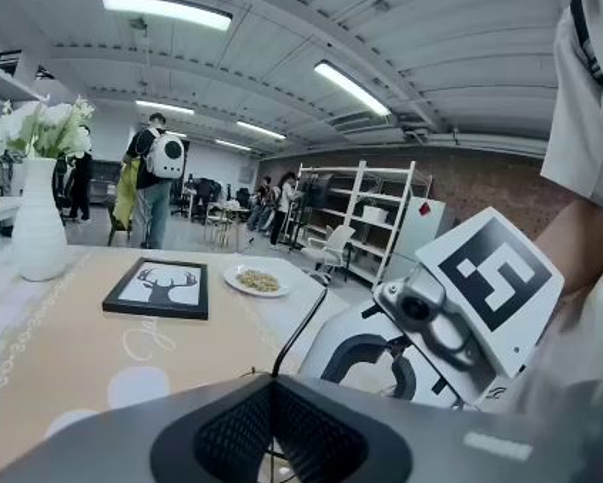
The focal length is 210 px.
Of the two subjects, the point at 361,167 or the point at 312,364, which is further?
the point at 361,167

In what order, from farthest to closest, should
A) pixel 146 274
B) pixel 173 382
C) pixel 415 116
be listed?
pixel 415 116 → pixel 146 274 → pixel 173 382

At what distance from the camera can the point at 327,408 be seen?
6.6 cm

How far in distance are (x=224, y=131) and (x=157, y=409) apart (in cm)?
614.8

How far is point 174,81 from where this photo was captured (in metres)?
3.141

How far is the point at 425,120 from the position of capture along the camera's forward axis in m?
2.952

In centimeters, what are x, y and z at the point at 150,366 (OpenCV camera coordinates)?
(-15.6, 13.0, 16.5)

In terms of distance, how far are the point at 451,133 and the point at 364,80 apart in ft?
5.590

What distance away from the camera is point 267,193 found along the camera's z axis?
472.1 centimetres

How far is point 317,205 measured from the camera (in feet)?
14.407

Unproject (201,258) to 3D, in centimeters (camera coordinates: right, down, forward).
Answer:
(-25.8, 4.1, 51.5)

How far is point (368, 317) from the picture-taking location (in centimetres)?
15.4

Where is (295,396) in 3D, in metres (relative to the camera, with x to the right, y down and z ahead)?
(-0.001, 0.068, 0.080)

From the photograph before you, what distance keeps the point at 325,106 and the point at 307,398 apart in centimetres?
457.6

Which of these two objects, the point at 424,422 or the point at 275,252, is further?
the point at 275,252

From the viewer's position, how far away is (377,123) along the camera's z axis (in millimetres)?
3514

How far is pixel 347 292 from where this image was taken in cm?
272.3

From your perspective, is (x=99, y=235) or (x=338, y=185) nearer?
(x=99, y=235)

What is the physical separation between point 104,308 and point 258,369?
9.08 inches

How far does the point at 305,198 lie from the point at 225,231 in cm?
176.3

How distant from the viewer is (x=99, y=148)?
3.655m

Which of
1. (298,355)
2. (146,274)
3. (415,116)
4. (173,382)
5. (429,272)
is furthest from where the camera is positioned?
(415,116)

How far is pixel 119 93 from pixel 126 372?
5751 mm
